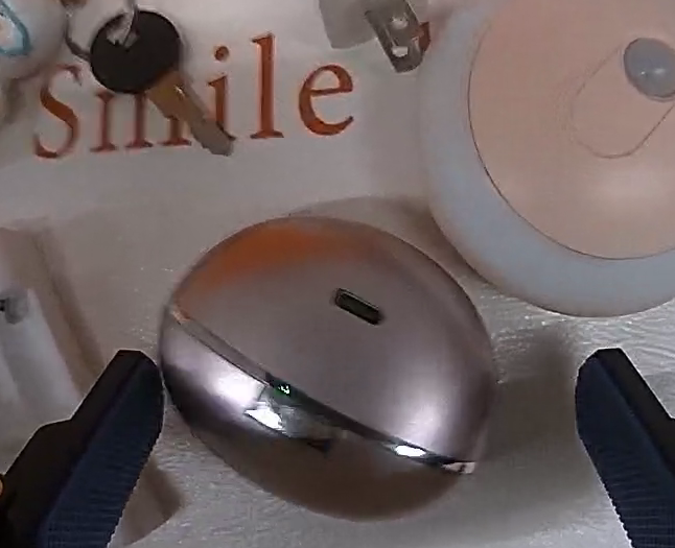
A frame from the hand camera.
Question: At what distance from the camera does the point at (505, 9) appear? Tell me briefly.
Answer: That's 0.106 metres.

Question: Can you tell how far the point at (272, 109) is from the camera? Tell me briefly.
Answer: Roughly 0.140 metres from the viewpoint.

Question: Who's farther from the camera here, the point at (501, 100) or the point at (388, 525)? Tell me briefly.
Answer: The point at (388, 525) is further away.

Question: I'm trying to tell which is farther from the camera, the point at (536, 171) or the point at (556, 354). Tell me briefly.
Answer: That's the point at (556, 354).

Question: Quick one: depth of the point at (518, 116)? Tell me briefly.
Answer: I'd say 0.102 metres.

Question: Calculate the distance from the point at (536, 171) to the point at (505, 9). Tell me briefly.
Answer: About 0.031 metres, straight-line.

